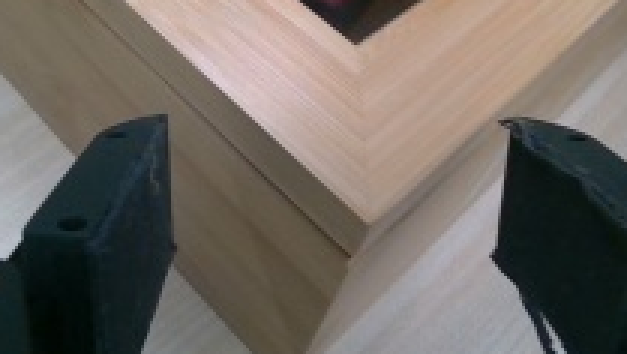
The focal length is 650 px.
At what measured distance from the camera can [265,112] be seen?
0.100 meters

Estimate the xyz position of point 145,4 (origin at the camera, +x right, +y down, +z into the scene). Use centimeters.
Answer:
(-2.8, -2.9, 10.7)

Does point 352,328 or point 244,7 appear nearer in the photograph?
point 244,7

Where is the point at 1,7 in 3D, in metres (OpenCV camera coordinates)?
(-0.079, -0.043, 0.159)

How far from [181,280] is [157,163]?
0.288 feet

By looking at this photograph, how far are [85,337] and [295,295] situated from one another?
0.059 m

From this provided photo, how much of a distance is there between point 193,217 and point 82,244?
7.5 cm

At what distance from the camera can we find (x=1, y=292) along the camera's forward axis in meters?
0.064

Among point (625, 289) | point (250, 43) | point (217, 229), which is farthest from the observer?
point (217, 229)

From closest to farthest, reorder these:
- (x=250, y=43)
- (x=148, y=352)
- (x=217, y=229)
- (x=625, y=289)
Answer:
(x=625, y=289) → (x=250, y=43) → (x=217, y=229) → (x=148, y=352)

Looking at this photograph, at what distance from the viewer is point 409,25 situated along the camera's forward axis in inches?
4.45

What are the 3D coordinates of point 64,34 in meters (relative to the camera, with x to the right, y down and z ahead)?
(-0.054, -0.031, 0.136)

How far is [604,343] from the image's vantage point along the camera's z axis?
0.252 ft

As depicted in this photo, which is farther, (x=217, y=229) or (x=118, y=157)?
(x=217, y=229)

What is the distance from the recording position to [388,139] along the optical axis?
10.0 cm

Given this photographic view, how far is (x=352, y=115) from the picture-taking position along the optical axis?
0.333 feet

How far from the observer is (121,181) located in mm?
78

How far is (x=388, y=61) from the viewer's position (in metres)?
0.108

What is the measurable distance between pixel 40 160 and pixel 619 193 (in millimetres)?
157

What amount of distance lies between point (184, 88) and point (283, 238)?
3.1 cm

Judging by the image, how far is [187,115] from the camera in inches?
4.51

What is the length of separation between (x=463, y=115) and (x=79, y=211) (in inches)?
2.40

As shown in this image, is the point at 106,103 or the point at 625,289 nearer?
the point at 625,289
